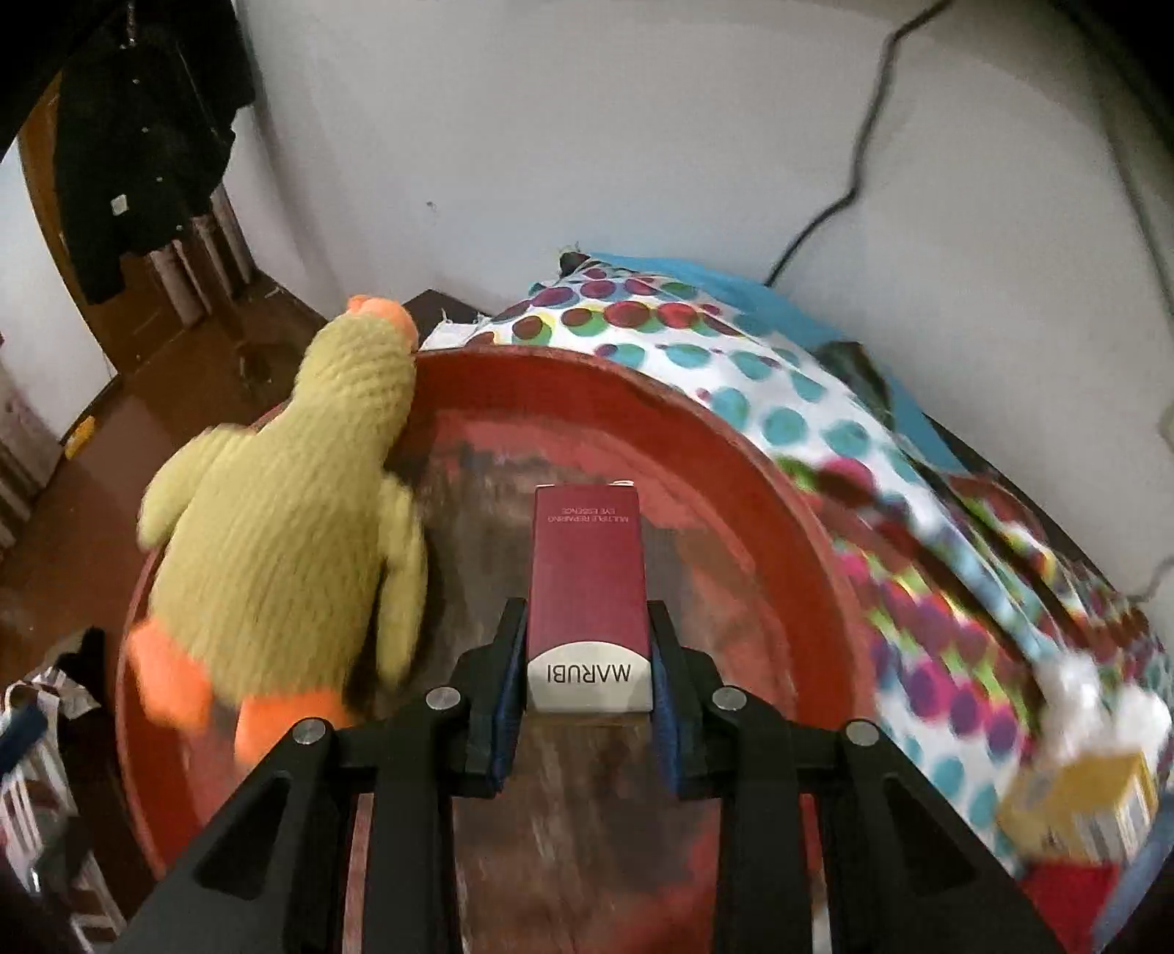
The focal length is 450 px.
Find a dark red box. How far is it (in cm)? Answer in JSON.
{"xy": [588, 586], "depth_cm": 10.7}
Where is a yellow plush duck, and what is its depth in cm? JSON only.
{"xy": [294, 529], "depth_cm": 13.2}
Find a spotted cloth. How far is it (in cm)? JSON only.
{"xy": [793, 425], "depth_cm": 20.9}
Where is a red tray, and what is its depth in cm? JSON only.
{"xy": [734, 469], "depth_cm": 17.5}
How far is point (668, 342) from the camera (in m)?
0.227
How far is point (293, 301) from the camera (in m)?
1.432
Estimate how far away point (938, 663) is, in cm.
15.2
